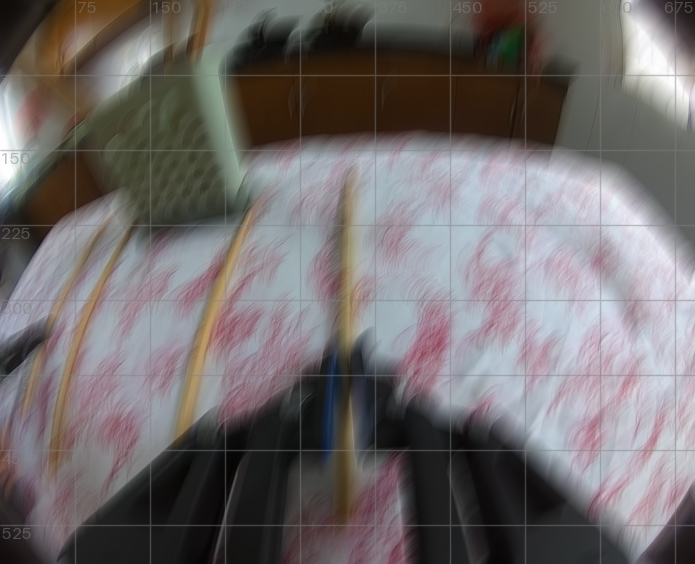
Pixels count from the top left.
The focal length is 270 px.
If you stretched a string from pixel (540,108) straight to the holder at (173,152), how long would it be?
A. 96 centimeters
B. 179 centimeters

B. 179 centimeters

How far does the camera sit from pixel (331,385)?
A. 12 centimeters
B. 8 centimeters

B. 8 centimeters

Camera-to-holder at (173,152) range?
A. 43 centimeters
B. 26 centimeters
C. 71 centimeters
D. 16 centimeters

D. 16 centimeters

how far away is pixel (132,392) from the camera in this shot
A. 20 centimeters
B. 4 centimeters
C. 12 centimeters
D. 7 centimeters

C. 12 centimeters

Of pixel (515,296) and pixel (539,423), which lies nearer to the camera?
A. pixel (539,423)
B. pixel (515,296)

A. pixel (539,423)

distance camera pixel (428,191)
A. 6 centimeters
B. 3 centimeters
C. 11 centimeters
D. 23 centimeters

D. 23 centimeters

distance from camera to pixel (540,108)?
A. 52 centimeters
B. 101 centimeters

B. 101 centimeters

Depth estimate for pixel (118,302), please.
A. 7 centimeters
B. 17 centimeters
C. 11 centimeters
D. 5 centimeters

B. 17 centimeters

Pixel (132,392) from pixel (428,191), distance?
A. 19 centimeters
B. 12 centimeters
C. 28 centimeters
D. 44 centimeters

C. 28 centimeters

